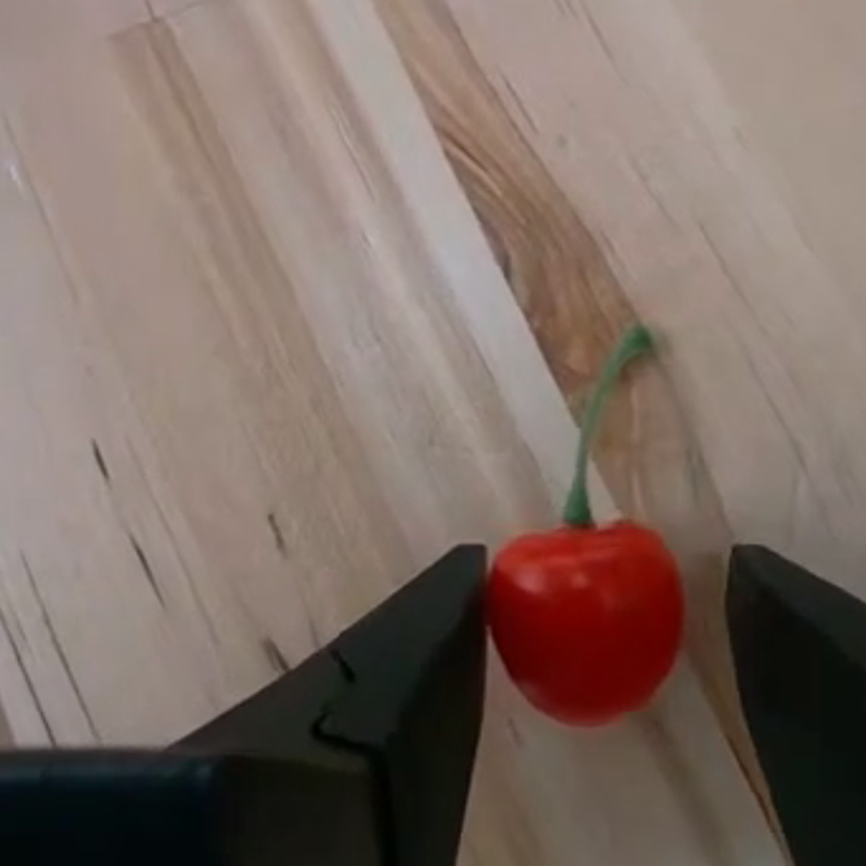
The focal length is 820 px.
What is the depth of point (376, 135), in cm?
12.4
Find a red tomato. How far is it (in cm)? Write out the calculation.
Position in the image: (583, 591)
Opposite edges: (569, 526), (607, 720)
Apparent size = sqrt((607 - 569)^2 + (720 - 526)^2) = 198 px
True size ≈ 2.3 cm
Depth = focal length * true size / apparent size = 820 * 2.3 / 198 = 9.5 cm
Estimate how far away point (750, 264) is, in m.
0.122
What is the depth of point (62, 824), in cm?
3.5
